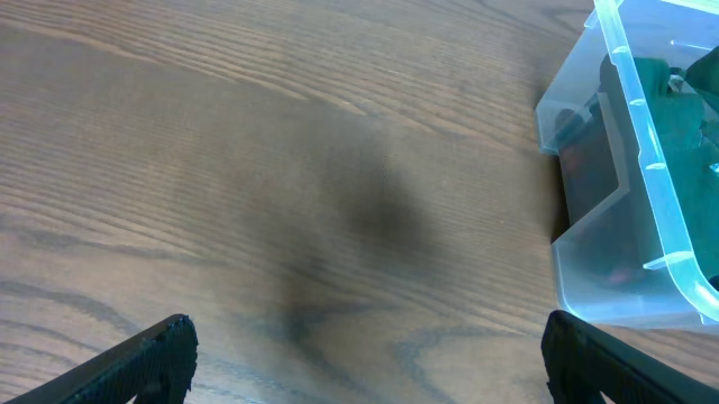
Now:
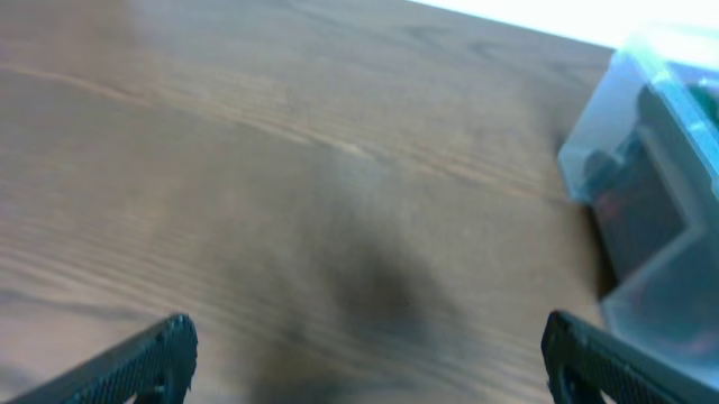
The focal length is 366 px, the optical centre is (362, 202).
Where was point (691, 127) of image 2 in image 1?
[630, 103]
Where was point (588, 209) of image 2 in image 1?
[555, 159]
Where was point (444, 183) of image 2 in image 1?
[427, 137]
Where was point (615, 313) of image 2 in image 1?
[560, 251]
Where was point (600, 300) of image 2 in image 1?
[552, 240]
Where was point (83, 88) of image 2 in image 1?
[90, 46]
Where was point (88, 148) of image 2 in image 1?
[105, 109]
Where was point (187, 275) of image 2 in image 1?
[206, 222]
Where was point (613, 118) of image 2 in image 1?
[581, 81]
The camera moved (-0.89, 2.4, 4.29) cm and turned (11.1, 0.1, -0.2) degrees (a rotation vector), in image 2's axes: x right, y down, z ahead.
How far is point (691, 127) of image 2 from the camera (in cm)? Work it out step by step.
In image 1: (630, 103)
Lens distortion: small
Without the rotation = (630, 103) rotated by (-11.1, -0.1, 0.2) degrees = (621, 177)
Shift in x = 621 - 691 = -70 px
Pixels from centre = 621 - 362 = 259 px
Depth = (focal length × move right - pixels from centre × move ahead) / shift = (366 × (-0.89) - 259 × 4.29) / (-70) = (-325.74 - 1111.11) / (-70) = -1436.85 / (-70) = 20.5 cm
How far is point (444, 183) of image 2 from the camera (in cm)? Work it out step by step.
In image 1: (427, 137)
Lens distortion: small
Without the rotation = (427, 137) rotated by (-11.1, -0.1, 0.2) degrees = (425, 209)
Shift in y = 209 - 183 = 26 px
Pixels from centre = 209 - 202 = 7 px
Depth = (focal length × move down - pixels from centre × move ahead) / shift = (366 × 2.4 - 7 × 4.29) / 26 = (878.4 - 30.03) / 26 = 848.37 / 26 = 32.6 cm
